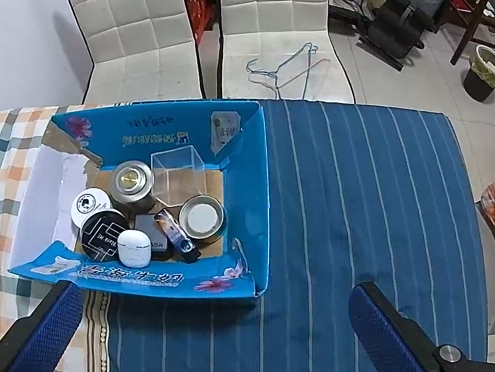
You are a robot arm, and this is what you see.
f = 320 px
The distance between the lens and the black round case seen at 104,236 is 43.2 centimeters.
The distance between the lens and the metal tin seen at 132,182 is 45.6 centimeters.
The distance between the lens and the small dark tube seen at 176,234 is 43.1 centimeters.
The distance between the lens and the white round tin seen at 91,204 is 46.0 centimeters.
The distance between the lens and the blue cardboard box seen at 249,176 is 41.2 centimeters.
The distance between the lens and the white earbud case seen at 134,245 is 40.8 centimeters.
